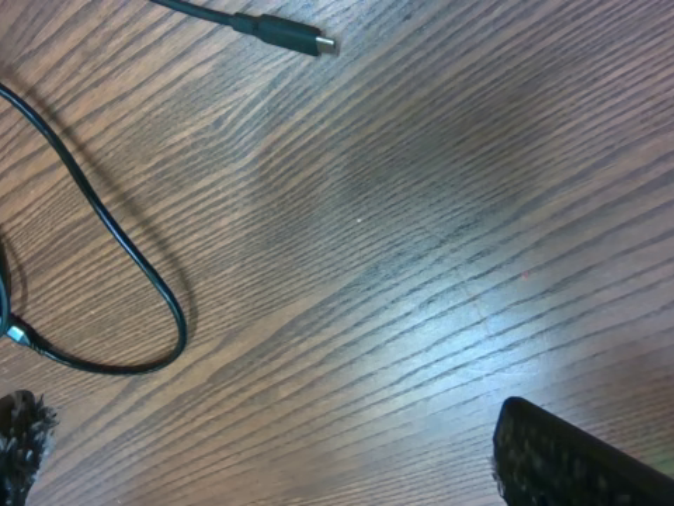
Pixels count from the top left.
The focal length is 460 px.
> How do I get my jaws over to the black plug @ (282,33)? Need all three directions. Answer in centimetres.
Right 0.2 cm, then up 7.5 cm, then forward 12.1 cm
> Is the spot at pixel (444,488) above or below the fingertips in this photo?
Below
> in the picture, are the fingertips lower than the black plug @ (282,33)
Yes
